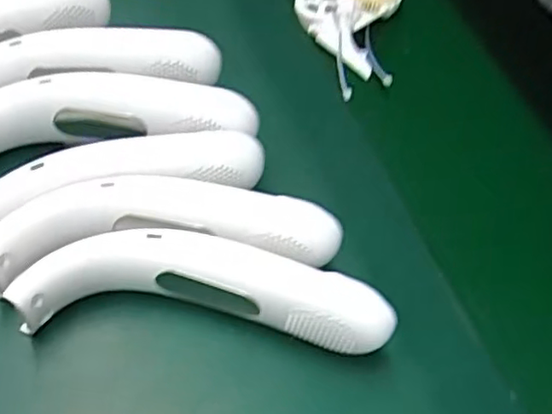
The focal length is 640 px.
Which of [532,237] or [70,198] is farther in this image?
[532,237]

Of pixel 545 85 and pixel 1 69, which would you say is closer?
pixel 1 69

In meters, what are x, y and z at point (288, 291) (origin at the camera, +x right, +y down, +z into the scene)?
(0.006, 0.044, 0.331)

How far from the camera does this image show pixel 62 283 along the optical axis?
33.3 cm

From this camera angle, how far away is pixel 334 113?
48.1cm

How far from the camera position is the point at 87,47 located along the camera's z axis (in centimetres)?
42.3

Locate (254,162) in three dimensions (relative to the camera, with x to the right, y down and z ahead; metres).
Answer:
(-0.014, -0.026, 0.394)

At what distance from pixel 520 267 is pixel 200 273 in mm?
210

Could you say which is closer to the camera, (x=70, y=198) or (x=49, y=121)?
(x=70, y=198)

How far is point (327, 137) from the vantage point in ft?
1.546

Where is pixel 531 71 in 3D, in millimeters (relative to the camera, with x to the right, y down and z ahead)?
(192, -100, 535)

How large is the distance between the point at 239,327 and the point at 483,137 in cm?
23.6

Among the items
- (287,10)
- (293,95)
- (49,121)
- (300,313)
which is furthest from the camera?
(287,10)

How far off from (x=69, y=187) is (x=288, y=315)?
14.1 centimetres

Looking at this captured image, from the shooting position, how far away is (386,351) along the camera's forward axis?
14.35 inches

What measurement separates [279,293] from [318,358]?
0.053 metres

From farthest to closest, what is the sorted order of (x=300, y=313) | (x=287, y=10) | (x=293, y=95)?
1. (x=287, y=10)
2. (x=293, y=95)
3. (x=300, y=313)

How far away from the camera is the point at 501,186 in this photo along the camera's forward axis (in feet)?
1.499

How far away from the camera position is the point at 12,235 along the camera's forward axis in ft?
1.120

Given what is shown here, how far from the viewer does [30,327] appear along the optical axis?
34.1 cm

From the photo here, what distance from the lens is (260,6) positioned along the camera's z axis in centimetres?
54.4

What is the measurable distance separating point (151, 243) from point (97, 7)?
0.704ft

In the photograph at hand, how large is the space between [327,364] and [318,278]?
5.6 cm
